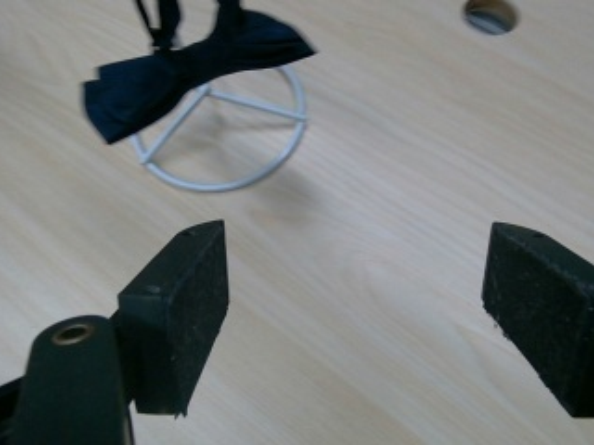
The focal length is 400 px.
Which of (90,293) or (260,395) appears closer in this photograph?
(260,395)

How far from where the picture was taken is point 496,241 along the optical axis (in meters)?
0.092

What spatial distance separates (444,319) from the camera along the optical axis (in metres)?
0.257

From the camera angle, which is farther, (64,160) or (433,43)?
(433,43)

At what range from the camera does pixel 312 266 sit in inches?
10.80

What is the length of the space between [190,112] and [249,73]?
6.0cm

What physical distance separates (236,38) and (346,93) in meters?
0.147

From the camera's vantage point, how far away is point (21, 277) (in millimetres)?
285

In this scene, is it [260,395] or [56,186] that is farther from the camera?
[56,186]

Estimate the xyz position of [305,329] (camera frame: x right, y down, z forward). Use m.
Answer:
(0.006, 0.069, 0.260)

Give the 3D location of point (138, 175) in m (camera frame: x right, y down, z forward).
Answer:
(-0.118, -0.035, 0.307)

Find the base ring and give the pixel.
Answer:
[234, 177]

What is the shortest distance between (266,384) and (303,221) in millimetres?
110

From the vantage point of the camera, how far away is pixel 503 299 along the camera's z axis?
0.089 metres

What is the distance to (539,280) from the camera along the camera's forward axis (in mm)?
77

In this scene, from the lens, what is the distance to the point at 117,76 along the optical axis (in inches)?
7.79

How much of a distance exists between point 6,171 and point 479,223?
354 mm

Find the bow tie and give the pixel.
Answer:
[188,69]

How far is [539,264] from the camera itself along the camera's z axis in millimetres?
76
